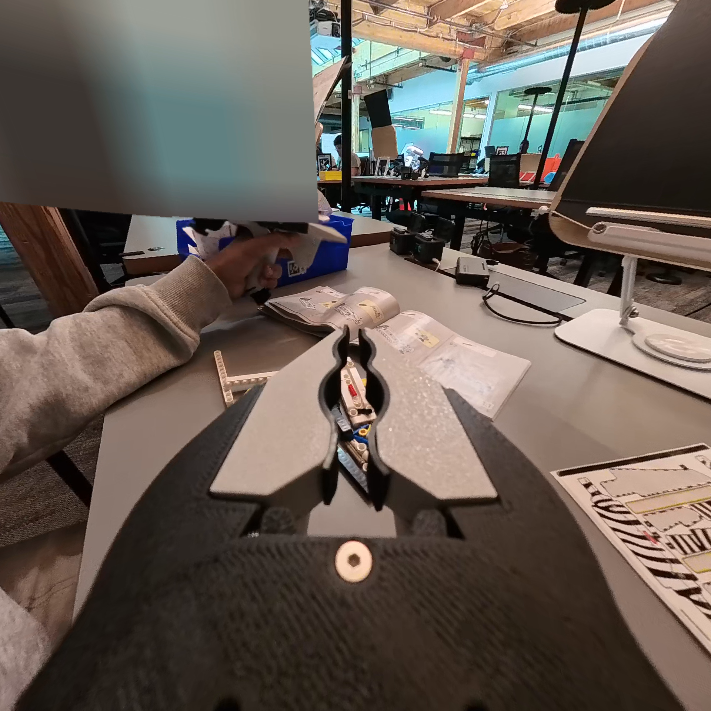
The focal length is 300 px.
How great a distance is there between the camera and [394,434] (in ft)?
0.256

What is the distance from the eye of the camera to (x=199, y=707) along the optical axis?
0.036 metres

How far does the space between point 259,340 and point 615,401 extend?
40.5 cm

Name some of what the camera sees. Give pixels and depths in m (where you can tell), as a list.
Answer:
- striped sticker sheet (647, 519): 0.199 m
- blue bin (327, 249)
- grey sleeve (116, 337): 0.292 m
- white L-shaped beam (230, 381): 0.300 m
- booklet (423, 341): 0.374 m

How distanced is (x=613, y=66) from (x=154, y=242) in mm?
7597

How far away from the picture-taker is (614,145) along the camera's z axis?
0.323 metres

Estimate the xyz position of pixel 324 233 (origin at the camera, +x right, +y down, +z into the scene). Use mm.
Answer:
(-42, -163, 398)

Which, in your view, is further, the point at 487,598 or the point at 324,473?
the point at 324,473

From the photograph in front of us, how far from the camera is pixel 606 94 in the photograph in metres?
4.802

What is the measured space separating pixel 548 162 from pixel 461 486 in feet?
17.476

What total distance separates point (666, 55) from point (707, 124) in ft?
0.322

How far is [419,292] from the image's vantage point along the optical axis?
54.5 centimetres

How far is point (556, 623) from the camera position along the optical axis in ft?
0.142

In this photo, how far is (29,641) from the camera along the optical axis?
17.5cm

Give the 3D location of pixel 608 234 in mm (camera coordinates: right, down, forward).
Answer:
(267, -127, 314)

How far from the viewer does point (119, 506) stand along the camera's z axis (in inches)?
8.11

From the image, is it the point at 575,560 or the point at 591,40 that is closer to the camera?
the point at 575,560

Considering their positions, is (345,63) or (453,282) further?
(345,63)
